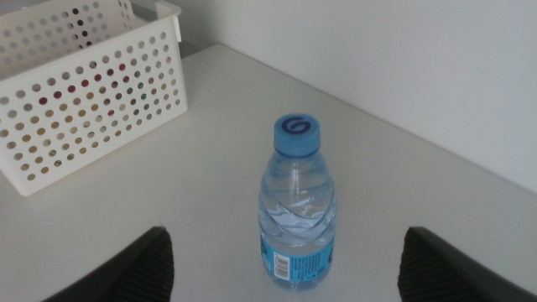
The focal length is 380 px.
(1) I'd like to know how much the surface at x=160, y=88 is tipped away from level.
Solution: 86°
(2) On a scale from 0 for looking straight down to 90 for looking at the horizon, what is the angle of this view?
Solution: 50°
